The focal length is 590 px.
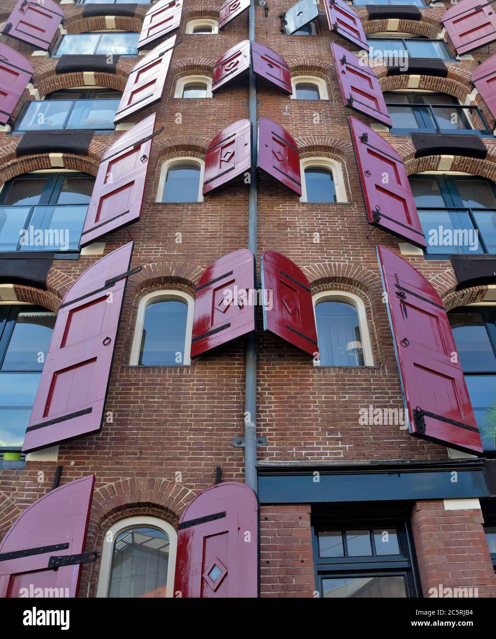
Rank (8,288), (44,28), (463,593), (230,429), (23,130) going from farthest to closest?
(44,28)
(23,130)
(8,288)
(230,429)
(463,593)

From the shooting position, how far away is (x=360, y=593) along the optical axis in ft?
23.5

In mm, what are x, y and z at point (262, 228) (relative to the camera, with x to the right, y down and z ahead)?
(259, -1633, 10633)

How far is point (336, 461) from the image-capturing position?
306 inches

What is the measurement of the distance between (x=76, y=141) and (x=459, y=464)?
391 inches

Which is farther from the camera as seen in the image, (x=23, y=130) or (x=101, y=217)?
(x=23, y=130)

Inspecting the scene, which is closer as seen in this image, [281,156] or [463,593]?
[463,593]

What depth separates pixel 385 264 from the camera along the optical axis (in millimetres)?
9031

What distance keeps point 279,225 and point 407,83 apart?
741cm

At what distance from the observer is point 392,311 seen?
27.5 feet

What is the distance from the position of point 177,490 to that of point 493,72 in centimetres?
1262

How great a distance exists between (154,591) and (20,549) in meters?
1.65

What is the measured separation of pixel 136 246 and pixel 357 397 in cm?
470

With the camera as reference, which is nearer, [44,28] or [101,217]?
[101,217]

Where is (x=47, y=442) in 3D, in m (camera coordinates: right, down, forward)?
(-2.54, 1.55, 7.50)

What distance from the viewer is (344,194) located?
38.8 ft

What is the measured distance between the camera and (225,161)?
11477 millimetres

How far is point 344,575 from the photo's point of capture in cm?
726

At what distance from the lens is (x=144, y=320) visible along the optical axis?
973cm

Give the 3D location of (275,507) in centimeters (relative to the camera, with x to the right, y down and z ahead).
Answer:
(34, 233, 736)

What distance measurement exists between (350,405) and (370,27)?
13.4 m

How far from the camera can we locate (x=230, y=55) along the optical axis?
48.1 ft
